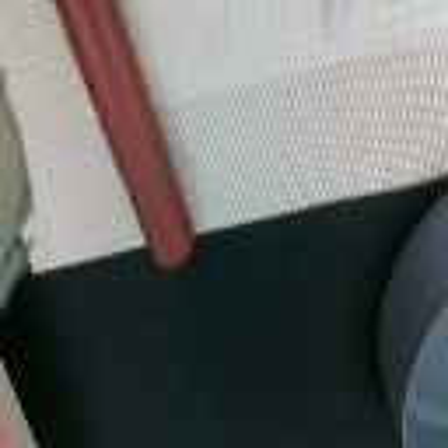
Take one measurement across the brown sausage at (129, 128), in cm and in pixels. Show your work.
Real size ≈ 1.8 cm
Endpoints: (108, 137), (154, 120)
Apparent size = √((154 - 108)² + (137 - 120)²) = 49 px
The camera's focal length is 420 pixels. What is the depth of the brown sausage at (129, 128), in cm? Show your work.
Depth = focal length × real size / apparent size = 420 × 1.8 / 49 = 15.4 cm
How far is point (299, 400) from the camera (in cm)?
21.1
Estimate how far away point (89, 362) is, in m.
0.210
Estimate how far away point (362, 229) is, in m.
0.185
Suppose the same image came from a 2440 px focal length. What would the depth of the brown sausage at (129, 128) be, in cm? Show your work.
Depth = focal length × real size / apparent size = 2440 × 1.8 / 49 = 89.6 cm
